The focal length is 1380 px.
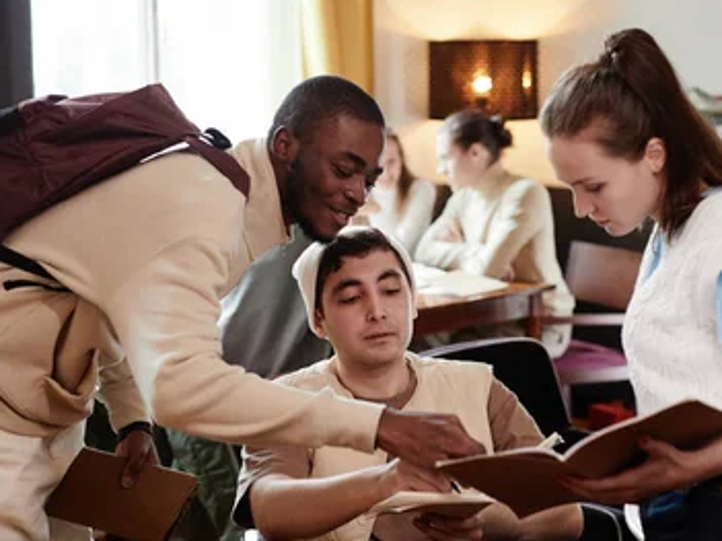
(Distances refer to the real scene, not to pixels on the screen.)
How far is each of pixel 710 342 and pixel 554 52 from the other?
4689mm

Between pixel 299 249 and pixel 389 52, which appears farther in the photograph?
pixel 389 52

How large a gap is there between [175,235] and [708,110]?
320cm

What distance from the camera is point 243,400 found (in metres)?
1.79

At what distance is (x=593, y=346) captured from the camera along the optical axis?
5.23 metres

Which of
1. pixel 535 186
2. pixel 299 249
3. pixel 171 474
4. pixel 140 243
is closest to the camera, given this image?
pixel 140 243

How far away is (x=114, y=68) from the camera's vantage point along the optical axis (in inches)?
203

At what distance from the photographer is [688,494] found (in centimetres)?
170

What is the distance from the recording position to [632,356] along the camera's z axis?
1779mm

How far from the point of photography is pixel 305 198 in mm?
2063

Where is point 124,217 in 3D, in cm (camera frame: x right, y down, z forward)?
(-33, -7, 192)

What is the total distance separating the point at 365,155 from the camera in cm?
206

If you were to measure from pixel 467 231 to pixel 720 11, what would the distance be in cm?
136

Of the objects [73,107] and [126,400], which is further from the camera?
[126,400]

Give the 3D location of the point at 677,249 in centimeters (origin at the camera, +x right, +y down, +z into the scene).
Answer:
(40, -3, 172)

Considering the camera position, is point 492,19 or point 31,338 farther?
point 492,19

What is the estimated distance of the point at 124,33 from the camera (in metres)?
5.20

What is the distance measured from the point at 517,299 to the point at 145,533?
2468 mm

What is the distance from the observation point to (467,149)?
5135mm

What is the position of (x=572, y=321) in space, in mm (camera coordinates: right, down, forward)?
(733, 178, 4746)

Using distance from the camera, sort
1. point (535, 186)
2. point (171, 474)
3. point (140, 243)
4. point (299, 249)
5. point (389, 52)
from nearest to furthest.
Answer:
point (140, 243)
point (171, 474)
point (299, 249)
point (535, 186)
point (389, 52)

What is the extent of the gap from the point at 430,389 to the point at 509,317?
7.18ft

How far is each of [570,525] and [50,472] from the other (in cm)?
86
